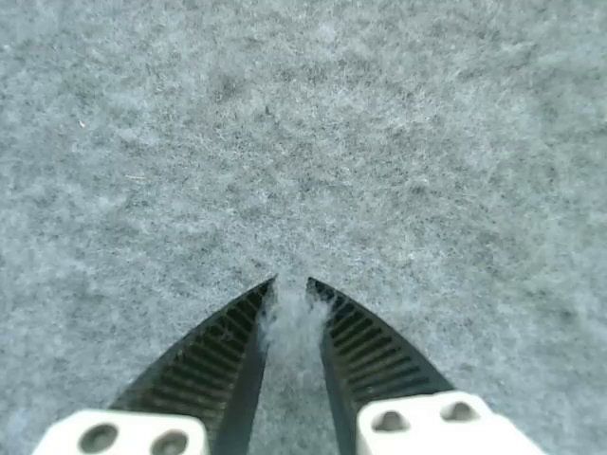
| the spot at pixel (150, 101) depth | 148 mm |
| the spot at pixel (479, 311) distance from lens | 137 mm |
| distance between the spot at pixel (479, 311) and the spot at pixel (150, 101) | 130 mm |
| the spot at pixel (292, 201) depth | 143 mm |
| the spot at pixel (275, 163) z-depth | 145 mm |
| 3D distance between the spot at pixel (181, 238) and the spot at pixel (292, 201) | 39 mm |
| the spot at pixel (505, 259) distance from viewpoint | 139 mm |
